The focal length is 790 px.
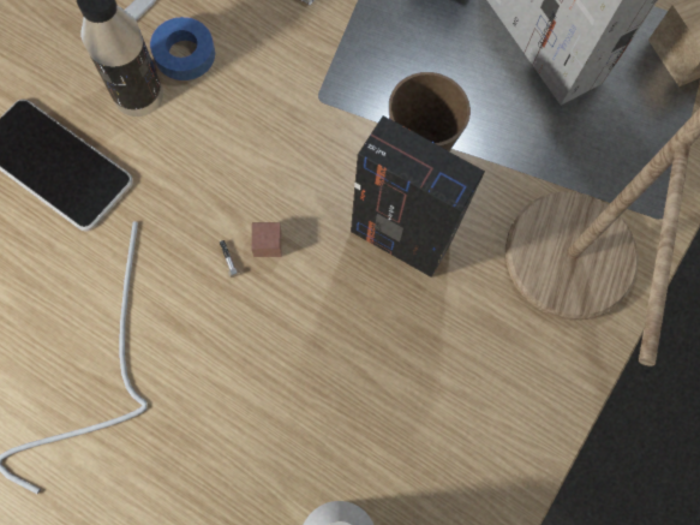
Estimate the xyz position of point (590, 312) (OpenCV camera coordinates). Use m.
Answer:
(0.230, 0.048, 0.747)

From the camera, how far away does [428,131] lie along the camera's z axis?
31.83 inches

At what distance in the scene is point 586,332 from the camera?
0.755 m

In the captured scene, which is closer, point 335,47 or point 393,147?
point 393,147

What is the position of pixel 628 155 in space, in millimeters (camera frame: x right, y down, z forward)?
(291, -111, 812)

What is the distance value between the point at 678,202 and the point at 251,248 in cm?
39.1

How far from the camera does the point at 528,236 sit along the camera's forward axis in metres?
0.768

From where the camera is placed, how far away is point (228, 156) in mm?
798

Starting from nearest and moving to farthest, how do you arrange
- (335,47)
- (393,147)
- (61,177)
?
(393,147)
(61,177)
(335,47)

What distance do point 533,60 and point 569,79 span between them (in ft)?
0.202

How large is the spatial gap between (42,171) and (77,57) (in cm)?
13.3

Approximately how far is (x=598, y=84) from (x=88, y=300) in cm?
56.2

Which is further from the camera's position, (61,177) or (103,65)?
(61,177)

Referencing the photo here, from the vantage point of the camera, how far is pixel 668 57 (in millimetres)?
835

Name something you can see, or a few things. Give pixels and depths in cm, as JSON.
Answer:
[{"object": "phone", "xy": [54, 165], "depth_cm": 78.1}, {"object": "cube", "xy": [265, 239], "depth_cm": 74.6}, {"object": "cup", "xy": [431, 107], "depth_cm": 77.2}]

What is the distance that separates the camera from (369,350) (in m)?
0.744

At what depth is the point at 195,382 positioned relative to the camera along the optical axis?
2.398ft

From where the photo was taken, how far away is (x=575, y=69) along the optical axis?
767mm
